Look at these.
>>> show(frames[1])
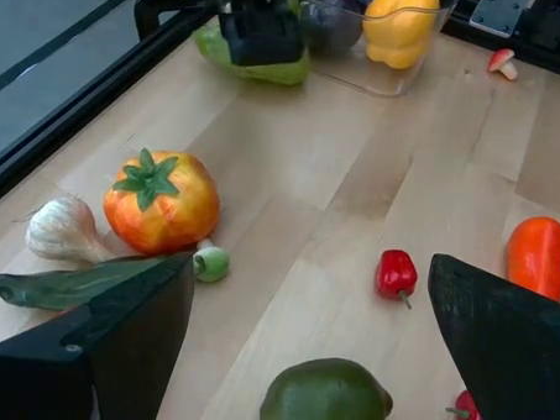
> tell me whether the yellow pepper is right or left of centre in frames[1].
right
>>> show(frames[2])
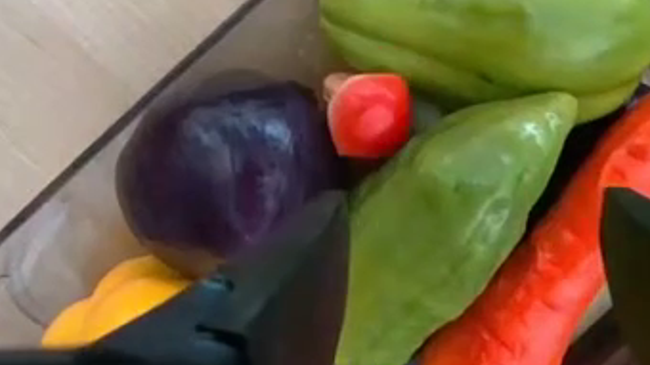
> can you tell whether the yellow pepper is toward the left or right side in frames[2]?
left
